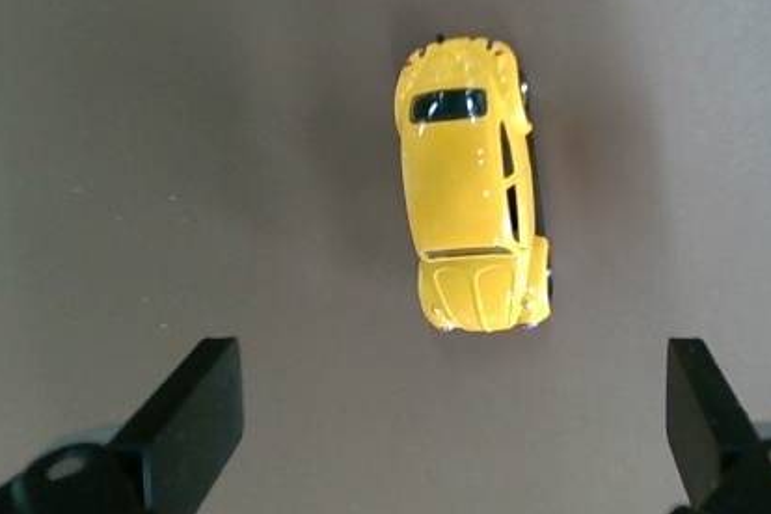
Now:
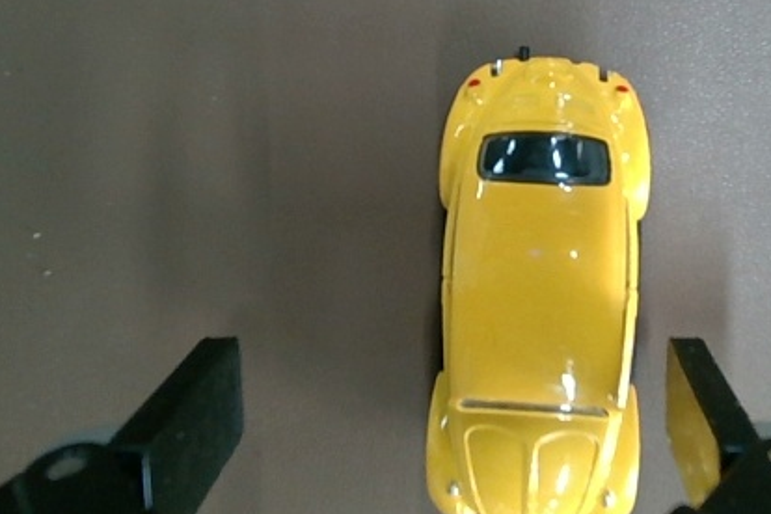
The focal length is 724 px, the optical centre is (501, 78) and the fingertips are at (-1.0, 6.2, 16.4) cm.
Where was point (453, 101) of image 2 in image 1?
[398, 77]
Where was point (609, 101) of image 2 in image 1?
[493, 62]
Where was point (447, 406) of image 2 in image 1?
[421, 258]
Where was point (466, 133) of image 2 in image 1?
[405, 96]
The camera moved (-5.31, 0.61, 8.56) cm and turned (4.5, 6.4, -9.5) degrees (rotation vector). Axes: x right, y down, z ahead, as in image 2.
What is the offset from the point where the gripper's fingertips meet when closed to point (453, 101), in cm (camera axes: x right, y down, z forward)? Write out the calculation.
Same point in image 1: (398, 77)
Lens distortion: small
Without the rotation = (398, 77) rotated by (-4.5, -6.4, 9.5) degrees = (311, 110)
Disparity in x = 311 - 453 = -142 px
Pixels from centre = 311 - 501 = -190 px
Depth = (focal length * move right - pixels from centre * move ahead) / disparity = (724 * (-5.31) - (-190) * 8.56) / (-142) = (-3844.44 - (-1626.4)) / (-142) = -2218.04 / (-142) = 15.6 cm
Right of the camera = (x - centre x) * depth / focal length = (453 - 501) * 15.6 / 724 = -1.0 cm
Down from the camera = (y - centre y) * depth / focal length = (101 - 78) * 15.6 / 724 = 0.5 cm
Offset = (right, down, depth) - fingertips = (-1.0, 0.5, 15.6) - (-1.0, 6.2, 16.4) = (0.0, -5.7, -0.8) cm
Between the fingers? no
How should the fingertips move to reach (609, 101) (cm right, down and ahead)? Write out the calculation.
Same point in image 1: (493, 62)
Lens distortion: small
Without the rotation = (493, 62) rotated by (-4.5, -6.4, 9.5) degrees = (410, 111)
Disparity in x = 410 - 609 = -199 px
Pixels from centre = 410 - 501 = -91 px
Depth = (focal length * move right - pixels from centre * move ahead) / disparity = (724 * (-5.31) - (-91) * 8.56) / (-199) = (-3844.44 - (-778.96)) / (-199) = -3065.48 / (-199) = 15.4 cm
Right of the camera = (x - centre x) * depth / focal length = (609 - 501) * 15.4 / 724 = 2.3 cm
Down from the camera = (y - centre y) * depth / focal length = (101 - 78) * 15.4 / 724 = 0.5 cm
Offset = (right, down, depth) - fingertips = (2.3, 0.5, 15.4) - (-1.0, 6.2, 16.4) = (3.3, -5.7, -1.0) cm
Between the fingers? no
